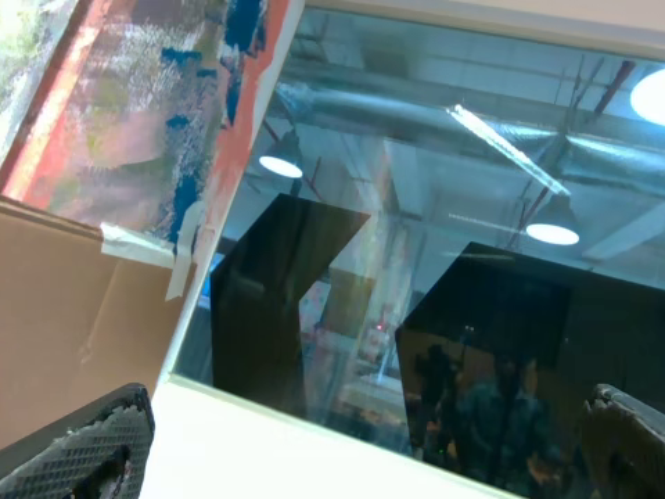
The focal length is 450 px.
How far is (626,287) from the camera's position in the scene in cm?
81.0

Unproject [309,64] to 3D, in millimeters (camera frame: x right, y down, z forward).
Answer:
(-52, -434, 1060)

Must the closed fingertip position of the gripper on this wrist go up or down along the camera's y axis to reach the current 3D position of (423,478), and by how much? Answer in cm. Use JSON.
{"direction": "down", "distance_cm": 36.7}

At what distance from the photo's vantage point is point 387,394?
2.816ft

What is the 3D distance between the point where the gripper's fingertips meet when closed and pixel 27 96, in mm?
606

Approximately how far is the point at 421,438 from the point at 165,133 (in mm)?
703

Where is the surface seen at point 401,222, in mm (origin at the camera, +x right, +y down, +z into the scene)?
(144, -56, 932)

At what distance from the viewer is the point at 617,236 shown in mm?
836

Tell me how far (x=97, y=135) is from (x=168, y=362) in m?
0.48

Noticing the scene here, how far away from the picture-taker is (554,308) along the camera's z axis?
828 mm

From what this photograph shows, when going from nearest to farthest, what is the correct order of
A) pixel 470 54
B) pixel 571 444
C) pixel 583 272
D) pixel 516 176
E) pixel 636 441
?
pixel 636 441 → pixel 571 444 → pixel 583 272 → pixel 516 176 → pixel 470 54

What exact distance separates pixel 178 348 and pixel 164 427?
0.15m

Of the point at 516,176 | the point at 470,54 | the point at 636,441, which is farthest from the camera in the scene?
the point at 470,54

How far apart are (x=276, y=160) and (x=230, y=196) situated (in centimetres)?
13.0

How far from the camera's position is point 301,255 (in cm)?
96.4

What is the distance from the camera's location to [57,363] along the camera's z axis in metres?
0.67

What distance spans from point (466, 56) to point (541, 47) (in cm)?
16.3

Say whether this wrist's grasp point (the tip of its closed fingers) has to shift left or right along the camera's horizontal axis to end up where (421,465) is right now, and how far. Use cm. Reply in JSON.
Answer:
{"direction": "right", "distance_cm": 15.6}

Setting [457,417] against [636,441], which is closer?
[636,441]

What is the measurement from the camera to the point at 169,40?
0.72 m

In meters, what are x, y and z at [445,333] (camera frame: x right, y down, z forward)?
(0.220, 0.162, 0.860)

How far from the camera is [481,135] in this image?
93.9cm

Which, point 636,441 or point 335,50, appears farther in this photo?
point 335,50

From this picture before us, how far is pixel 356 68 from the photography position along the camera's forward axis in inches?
40.76

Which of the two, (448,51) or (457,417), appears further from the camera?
(448,51)

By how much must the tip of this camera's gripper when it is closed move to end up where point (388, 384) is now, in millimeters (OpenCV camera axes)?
(104, 226, 767)

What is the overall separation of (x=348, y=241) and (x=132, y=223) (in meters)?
0.41
